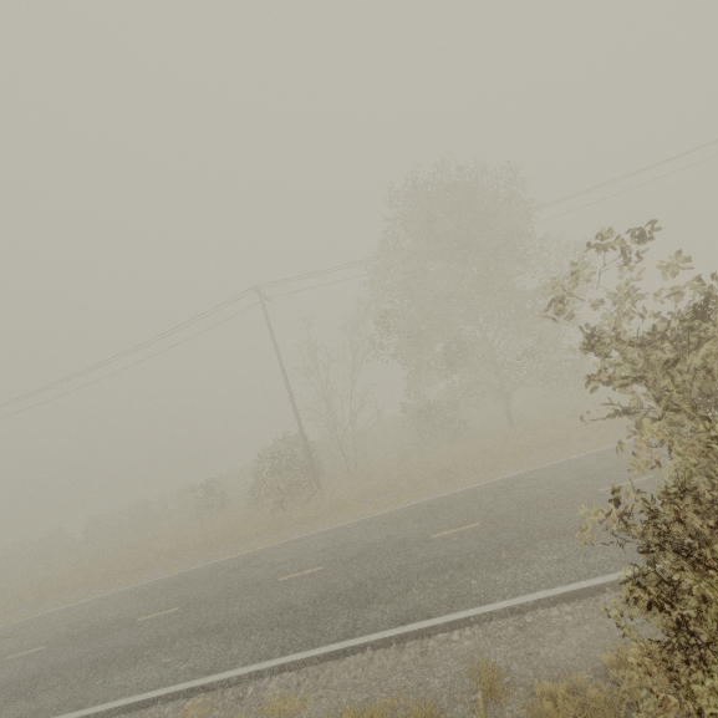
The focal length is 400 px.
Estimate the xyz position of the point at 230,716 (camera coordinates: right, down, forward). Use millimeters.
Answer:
(-2531, 7063, 7839)

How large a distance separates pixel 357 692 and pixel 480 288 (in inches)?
581

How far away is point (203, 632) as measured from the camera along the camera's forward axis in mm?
10861

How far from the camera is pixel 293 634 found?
9.52 m

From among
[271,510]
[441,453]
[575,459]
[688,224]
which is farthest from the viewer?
[688,224]

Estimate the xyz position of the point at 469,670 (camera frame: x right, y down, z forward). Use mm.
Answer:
(1814, 5099, 6515)

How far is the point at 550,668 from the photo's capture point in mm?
6556

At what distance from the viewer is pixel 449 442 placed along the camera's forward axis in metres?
24.1

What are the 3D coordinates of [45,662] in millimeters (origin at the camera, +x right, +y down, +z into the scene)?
(-9620, 9328, 12153)

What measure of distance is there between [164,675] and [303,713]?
446 cm

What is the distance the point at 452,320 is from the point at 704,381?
1901 centimetres

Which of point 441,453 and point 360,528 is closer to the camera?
point 360,528

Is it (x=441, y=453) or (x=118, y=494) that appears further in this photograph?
(x=118, y=494)

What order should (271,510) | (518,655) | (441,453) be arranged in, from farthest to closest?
(441,453)
(271,510)
(518,655)

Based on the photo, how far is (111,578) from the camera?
19466mm

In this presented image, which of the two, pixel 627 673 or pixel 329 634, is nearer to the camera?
pixel 627 673

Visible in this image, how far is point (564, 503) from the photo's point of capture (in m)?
11.3

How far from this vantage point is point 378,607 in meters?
9.42

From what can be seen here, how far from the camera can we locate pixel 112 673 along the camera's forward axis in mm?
10365

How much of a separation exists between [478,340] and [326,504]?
34.0 feet
